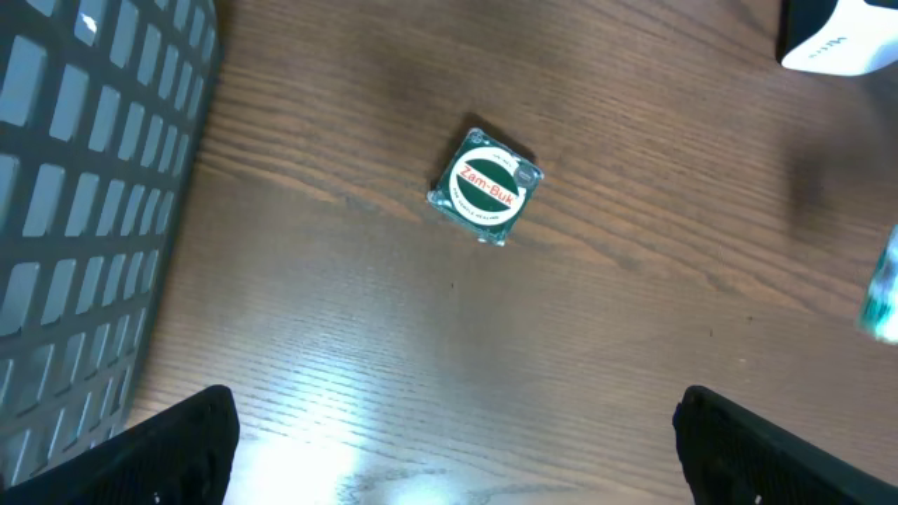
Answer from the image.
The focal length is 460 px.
Relative to my gripper, is the teal packet at 481,194 on the left or the right? right
I'm aiming for the grey lattice basket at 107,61: left or right from here? left
Up or down from the gripper's aim in the wrist cam: how far to the grey lattice basket, in cm? Round it. Number only. Count down as positive. -6
How far to go forward till I'm level with the grey lattice basket, in cm? Round it. Number only. 12
How far forward along the gripper's axis does the teal packet at 481,194 sit relative to the gripper's fingertips, in cm? Round it. Number only. 24
